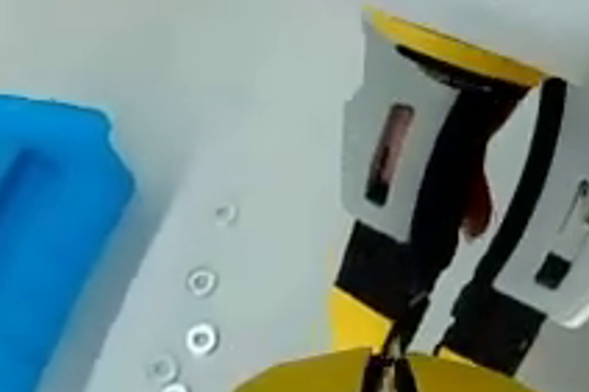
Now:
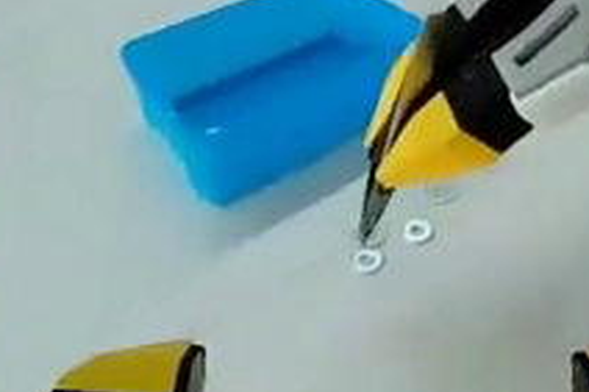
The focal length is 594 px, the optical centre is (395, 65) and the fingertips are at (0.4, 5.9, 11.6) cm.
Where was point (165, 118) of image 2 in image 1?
out of view
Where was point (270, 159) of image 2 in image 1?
[35, 338]
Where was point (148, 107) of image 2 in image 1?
out of view
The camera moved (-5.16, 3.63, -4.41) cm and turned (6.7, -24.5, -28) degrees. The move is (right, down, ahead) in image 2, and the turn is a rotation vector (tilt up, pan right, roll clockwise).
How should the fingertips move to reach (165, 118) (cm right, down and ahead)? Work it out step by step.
Same point in image 1: out of view, so can't triangulate
Depth ≈ 29.8 cm
Right of the camera ≈ -12.3 cm
Down from the camera ≈ 2.8 cm
From the fingertips = (right, down, depth) - fingertips = (-12.3, 2.8, 29.8) - (0.4, 5.9, 11.6) = (-12.7, -3.1, 18.2) cm
Between the fingers? no
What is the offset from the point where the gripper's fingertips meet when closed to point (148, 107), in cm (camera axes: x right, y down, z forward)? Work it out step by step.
Same point in image 1: out of view, so can't triangulate
Depth ≈ 32.4 cm
Right of the camera ≈ -14.4 cm
Down from the camera ≈ 2.4 cm
From the fingertips = (right, down, depth) - fingertips = (-14.4, 2.4, 32.4) - (0.4, 5.9, 11.6) = (-14.8, -3.5, 20.8) cm
Between the fingers? no
